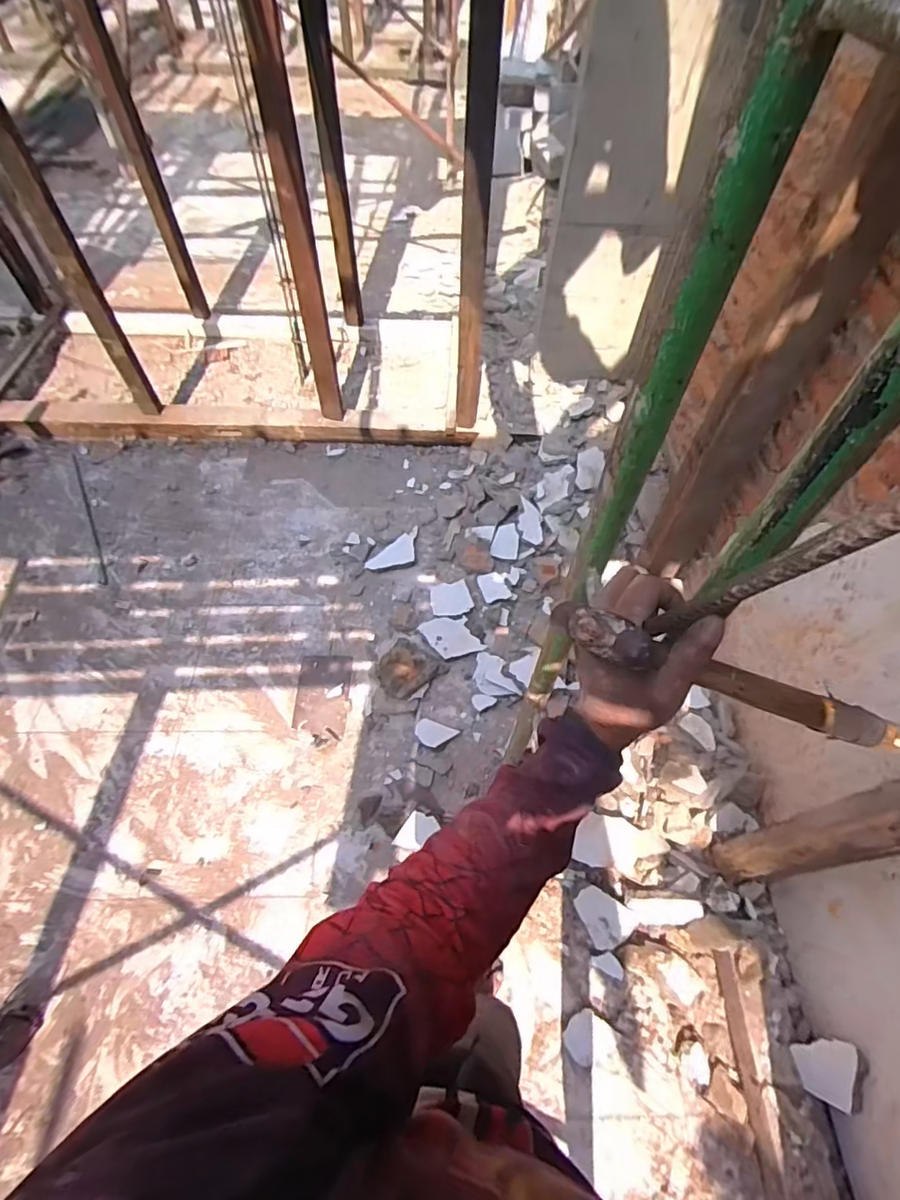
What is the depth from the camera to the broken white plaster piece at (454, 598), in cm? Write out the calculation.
Edges: (429, 601), (473, 601)
Actual size across the line of sight ~ 13.7 cm
Size in pixels = 473 - 429 = 44 px
Focal length ~ 550 px
Distance = focal length * actual size / size in pixels = 550 * 13.7 / 44 = 171.2 cm
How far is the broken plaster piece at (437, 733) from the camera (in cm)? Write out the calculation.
Edges: (417, 722), (456, 737)
Actual size across the line of sight ~ 11.4 cm
Size in pixels = sqrt((456 - 417)**2 + (737 - 722)**2) = 42 px
Distance = focal length * actual size / size in pixels = 550 * 11.4 / 42 = 149.3 cm
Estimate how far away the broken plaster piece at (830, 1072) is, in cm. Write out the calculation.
Edges: (835, 1038), (835, 1110)
Actual size across the line of sight ~ 13.6 cm
Size in pixels = 1110 - 1038 = 72 px
Distance = focal length * actual size / size in pixels = 550 * 13.6 / 72 = 103.9 cm
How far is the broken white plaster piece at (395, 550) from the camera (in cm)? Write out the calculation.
Edges: (364, 569), (417, 529)
Actual size across the line of sight ~ 21.7 cm
Size in pixels = sqrt((417 - 364)**2 + (569 - 529)**2) = 66 px
Distance = focal length * actual size / size in pixels = 550 * 21.7 / 66 = 180.8 cm
